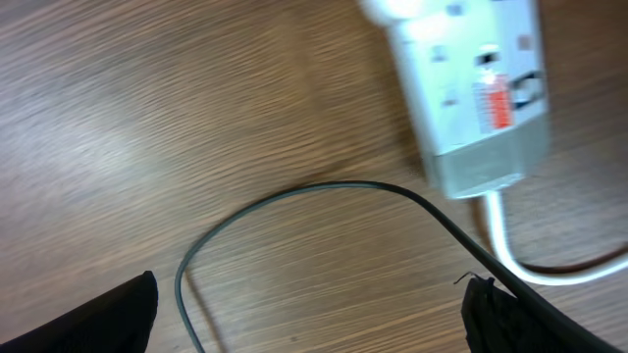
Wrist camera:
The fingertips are 11.1 cm off the table.
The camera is 18.9 cm above the table.
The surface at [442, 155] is 2.0 cm above the table.
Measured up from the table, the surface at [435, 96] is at 2.1 cm.
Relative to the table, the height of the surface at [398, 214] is 0.0 cm.
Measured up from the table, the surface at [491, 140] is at 2.3 cm.
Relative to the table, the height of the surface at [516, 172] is 2.0 cm.
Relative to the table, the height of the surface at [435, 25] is 2.4 cm.
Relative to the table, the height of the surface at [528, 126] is 2.0 cm.
